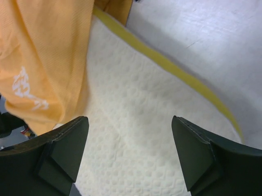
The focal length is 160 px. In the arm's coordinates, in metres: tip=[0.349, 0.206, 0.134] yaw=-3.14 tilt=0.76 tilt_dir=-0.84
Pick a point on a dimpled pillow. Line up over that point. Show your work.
Dimpled pillow: at (142, 122)
Where the gripper would land: (154, 101)
Gap right in the picture ≈ -0.011 m
Gap up in the picture ≈ -0.030 m
Picture right, in the arm's axes = (cos(yaw), sin(yaw)) = (cos(-3.14), sin(-3.14)) = (-1.000, -0.002)
Picture up, in the arm's axes = (-sin(yaw), cos(yaw)) = (0.002, -1.000)
Move = gap right · picture right + gap up · picture up = -0.011 · (-1.000, -0.002) + (-0.030) · (0.002, -1.000) = (0.011, 0.030) m
New position = tip + move = (0.349, 0.206) + (0.011, 0.030) = (0.360, 0.236) m
Distance to move = √(0.011² + 0.030²) = 0.032 m
Lined up before the move (within 0.02 m)? 0.032 ≥ 0.02, so no
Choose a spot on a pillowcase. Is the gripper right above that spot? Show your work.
Pillowcase: at (45, 61)
Where the gripper would land: (154, 101)
Gap right in the picture ≈ -0.159 m
Gap up in the picture ≈ 0.042 m
Picture right, in the arm's axes = (cos(yaw), sin(yaw)) = (cos(-3.14), sin(-3.14)) = (-1.000, -0.002)
Picture up, in the arm's axes = (-sin(yaw), cos(yaw)) = (0.002, -1.000)
Move = gap right · picture right + gap up · picture up = -0.159 · (-1.000, -0.002) + 0.042 · (0.002, -1.000) = (0.159, -0.042) m
New position = tip + move = (0.349, 0.206) + (0.159, -0.042) = (0.508, 0.164) m
Distance to move = √(0.159² + (-0.042)²) = 0.164 m
Lined up (within 0.02 m)? 0.164 ≥ 0.02, so no
